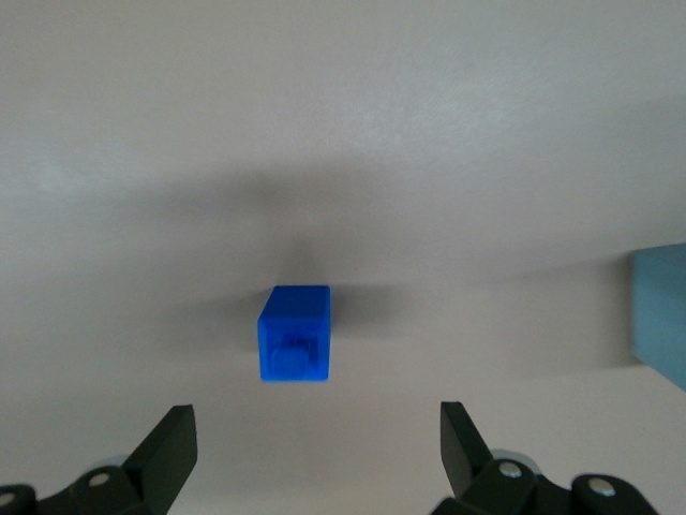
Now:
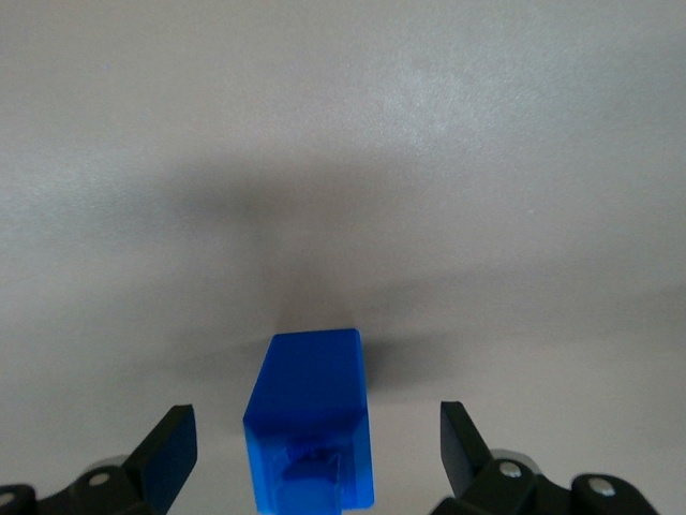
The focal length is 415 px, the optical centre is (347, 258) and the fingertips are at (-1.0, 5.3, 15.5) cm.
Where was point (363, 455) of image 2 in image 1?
[324, 347]
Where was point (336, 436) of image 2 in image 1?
[309, 332]
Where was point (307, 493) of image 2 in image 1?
[290, 360]
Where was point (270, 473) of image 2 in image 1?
[271, 346]
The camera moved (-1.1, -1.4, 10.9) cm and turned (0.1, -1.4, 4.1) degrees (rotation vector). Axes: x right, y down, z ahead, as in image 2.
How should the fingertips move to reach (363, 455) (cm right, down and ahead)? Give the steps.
In image 1: (324, 347)
Lens distortion: small
Corrected for the turn = (324, 347) rotated by (-0.1, 1.4, -4.1) degrees = (341, 349)
Disparity in y = 349 − 455 = -106 px
Pixels from centre = 349 − 258 = 91 px
Depth = (focal length × move down − pixels from centre × move ahead) ÷ disparity = (415 × (-1.4) − 91 × 10.9) ÷ (-106) = (-581 − 991.9) ÷ (-106) = -1572.9 ÷ (-106) = 14.8 cm
Right of the camera = (x − centre x) × depth ÷ focal length = (363 − 347) × 14.8 ÷ 415 = 0.6 cm
Down from the camera = (y − centre y) × depth ÷ focal length = (455 − 258) × 14.8 ÷ 415 = 7.0 cm
Offset = (right, down, depth) − fingertips = (0.6, 7.0, 14.8) − (-1.0, 5.3, 15.5) = (1.6, 1.7, -0.7) cm
If I closed now, would that point be between the fingertips? maybe
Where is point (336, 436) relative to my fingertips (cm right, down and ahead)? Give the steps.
In image 1: (309, 332)
Lens distortion: small
Corrected for the turn = (309, 332) rotated by (-0.1, 1.4, -4.1) degrees = (325, 335)
Disparity in y = 335 − 436 = -101 px
Pixels from centre = 335 − 258 = 77 px
Depth = (focal length × move down − pixels from centre × move ahead) ÷ disparity = (415 × (-1.4) − 77 × 10.9) ÷ (-101) = (-581 − 839.3) ÷ (-101) = -1420.3 ÷ (-101) = 14.1 cm
Right of the camera = (x − centre x) × depth ÷ focal length = (336 − 347) × 14.1 ÷ 415 = -0.4 cm
Down from the camera = (y − centre y) × depth ÷ focal length = (436 − 258) × 14.1 ÷ 415 = 6.0 cm
Offset = (right, down, depth) − fingertips = (-0.4, 6.0, 14.1) − (-1.0, 5.3, 15.5) = (0.6, 0.7, -1.4) cm
If I closed now, would that point be between the fingertips? yes
